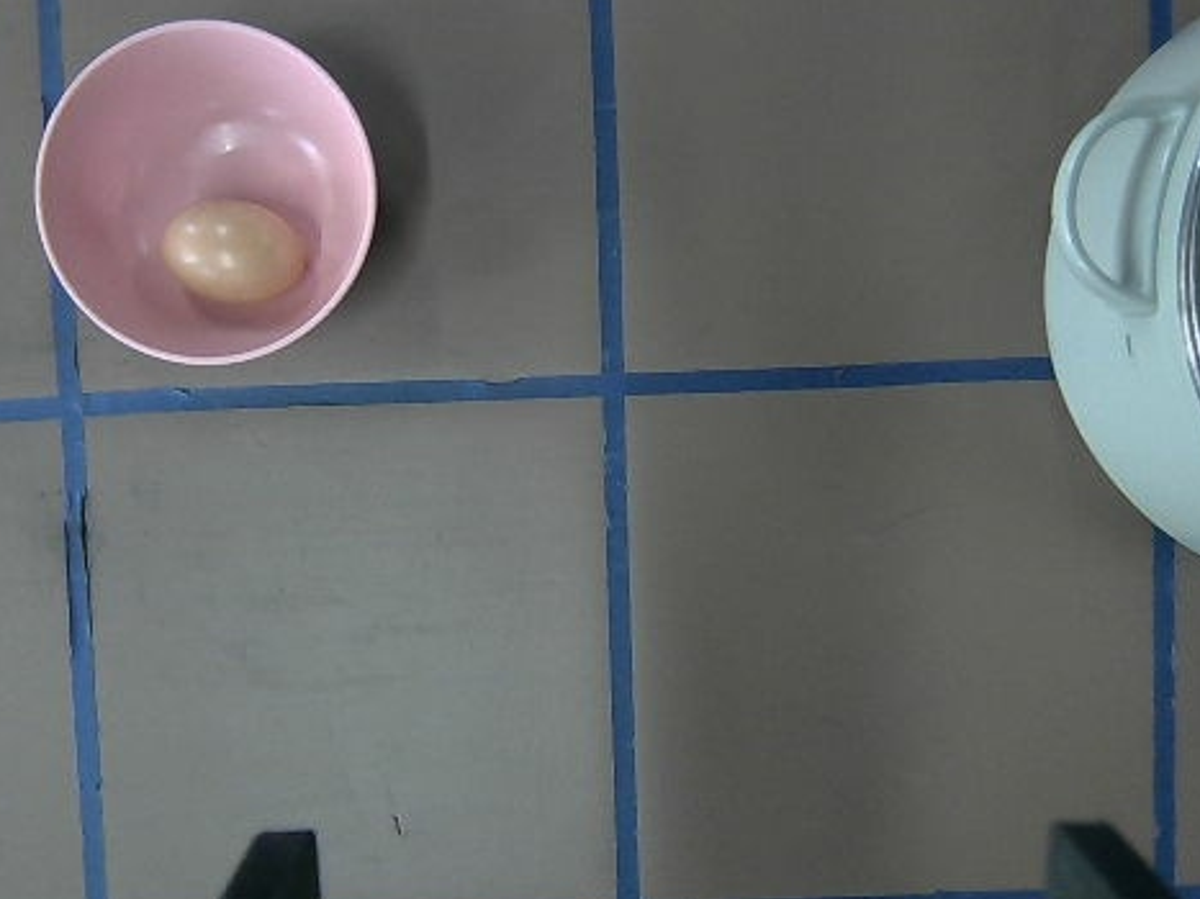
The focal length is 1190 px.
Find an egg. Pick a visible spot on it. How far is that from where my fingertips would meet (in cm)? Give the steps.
Where the fingertips would meet: pixel (674, 854), depth ~ 16.0 cm
Egg: pixel (235, 247), depth ~ 48.5 cm
Forward = object depth - fingertip depth = 48.5 - 16.0 = 32.5 cm
Right of the fingertips ~ -15.5 cm
Down from the fingertips ~ -12.9 cm
Distance = sqrt(forward**2 + right**2 + down**2) = sqrt(32.5**2 + (-15.5)**2 + (-12.9)**2) = 38.2 cm
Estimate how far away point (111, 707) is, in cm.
53.3
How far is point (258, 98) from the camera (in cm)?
49.8
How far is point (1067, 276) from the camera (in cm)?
45.7
